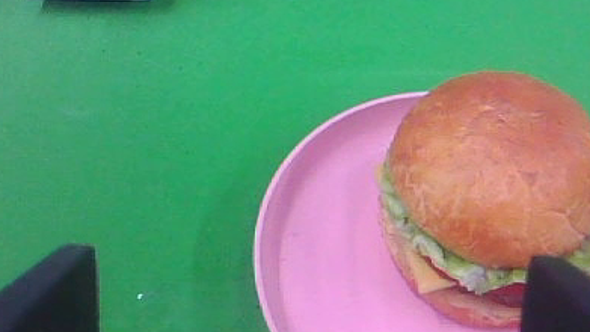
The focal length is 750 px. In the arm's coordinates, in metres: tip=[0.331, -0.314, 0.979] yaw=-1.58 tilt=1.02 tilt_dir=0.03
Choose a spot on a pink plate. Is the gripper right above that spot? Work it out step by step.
Pink plate: at (332, 301)
Spot straight below the gripper: below the picture
Error right in the picture ≈ -0.003 m
Error up in the picture ≈ 0.097 m
Picture right, in the arm's axes = (cos(yaw), sin(yaw)) = (cos(-1.58), sin(-1.58)) = (-0.009, -1.000)
Picture up, in the arm's axes = (-sin(yaw), cos(yaw)) = (1.000, -0.009)
Move = error right × picture right + error up × picture up = -0.003 × (-0.009, -1.000) + 0.097 × (1.000, -0.009) = (0.097, 0.002) m
Target = tip + move = (0.331, -0.314) + (0.097, 0.002) = (0.428, -0.312) m
Length of the move = √(0.097² + 0.002²) = 0.097 m
Lined up (within 0.02 m)? 0.097 ≥ 0.02, so no
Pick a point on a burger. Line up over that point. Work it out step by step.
Burger: at (498, 171)
Spot straight below the gripper: below the picture
Error right in the picture ≈ 0.067 m
Error up in the picture ≈ 0.114 m
Picture right, in the arm's axes = (cos(yaw), sin(yaw)) = (cos(-1.58), sin(-1.58)) = (-0.009, -1.000)
Picture up, in the arm's axes = (-sin(yaw), cos(yaw)) = (1.000, -0.009)
Move = error right × picture right + error up × picture up = 0.067 × (-0.009, -1.000) + 0.114 × (1.000, -0.009) = (0.113, -0.068) m
Target = tip + move = (0.331, -0.314) + (0.113, -0.068) = (0.444, -0.382) m
Length of the move = √(0.113² + (-0.068)²) = 0.132 m
Lined up to begin with (within 0.02 m)? 0.132 ≥ 0.02, so no
